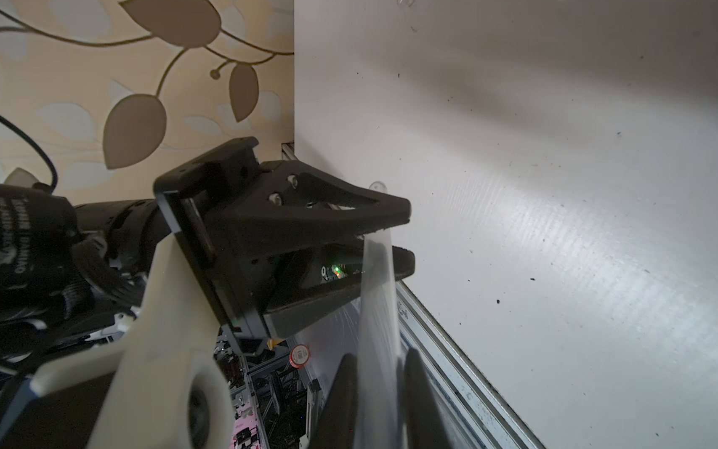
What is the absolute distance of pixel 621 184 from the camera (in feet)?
0.494

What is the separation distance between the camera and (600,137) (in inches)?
6.04

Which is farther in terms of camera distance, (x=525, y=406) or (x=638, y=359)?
(x=525, y=406)

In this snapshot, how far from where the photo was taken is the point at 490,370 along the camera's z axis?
260 millimetres

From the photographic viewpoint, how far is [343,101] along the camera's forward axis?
15.09 inches

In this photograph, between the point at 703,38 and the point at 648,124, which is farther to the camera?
the point at 648,124

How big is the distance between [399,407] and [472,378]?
9.59 inches

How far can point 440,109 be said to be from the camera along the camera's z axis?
24.4cm

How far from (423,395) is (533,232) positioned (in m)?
0.168

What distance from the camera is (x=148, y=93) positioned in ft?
1.636

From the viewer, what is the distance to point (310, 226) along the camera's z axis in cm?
12.9

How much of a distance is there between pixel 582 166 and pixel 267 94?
0.579m

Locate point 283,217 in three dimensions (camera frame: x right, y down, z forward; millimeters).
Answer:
(-33, -3, 127)

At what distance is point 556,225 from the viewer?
18.4 centimetres

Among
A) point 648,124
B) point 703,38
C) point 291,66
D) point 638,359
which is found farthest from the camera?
point 291,66

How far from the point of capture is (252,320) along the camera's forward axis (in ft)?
0.474

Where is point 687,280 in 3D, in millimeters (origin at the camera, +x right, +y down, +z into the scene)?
(168, 27, 137)

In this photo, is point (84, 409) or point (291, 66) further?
point (291, 66)

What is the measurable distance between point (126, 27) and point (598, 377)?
0.693 metres

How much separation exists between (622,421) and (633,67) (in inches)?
7.81

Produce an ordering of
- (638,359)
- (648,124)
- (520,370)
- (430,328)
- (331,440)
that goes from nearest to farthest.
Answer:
(331,440)
(648,124)
(638,359)
(520,370)
(430,328)

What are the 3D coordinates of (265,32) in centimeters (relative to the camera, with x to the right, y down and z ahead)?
(-17.7, -34.2, 52.8)

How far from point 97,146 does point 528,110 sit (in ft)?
2.152
